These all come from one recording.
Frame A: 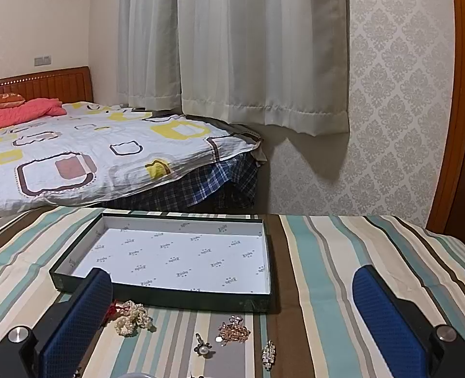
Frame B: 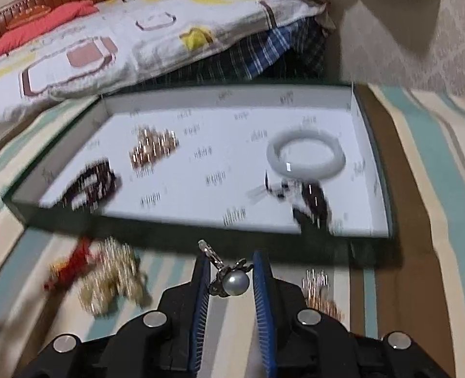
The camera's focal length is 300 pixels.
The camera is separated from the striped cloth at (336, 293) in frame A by 404 millimeters.
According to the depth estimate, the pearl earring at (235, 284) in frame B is 114 millimeters from the camera.
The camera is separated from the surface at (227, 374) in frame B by 139 millimeters.
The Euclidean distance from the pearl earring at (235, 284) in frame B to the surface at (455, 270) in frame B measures 159 millimeters.
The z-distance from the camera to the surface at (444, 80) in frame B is 614 millimeters.
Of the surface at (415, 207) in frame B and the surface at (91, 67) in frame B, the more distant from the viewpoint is the surface at (91, 67) in frame B.
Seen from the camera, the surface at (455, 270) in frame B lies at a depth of 156 millimeters.
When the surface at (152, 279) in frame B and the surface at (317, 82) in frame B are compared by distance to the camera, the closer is the surface at (152, 279) in frame B.
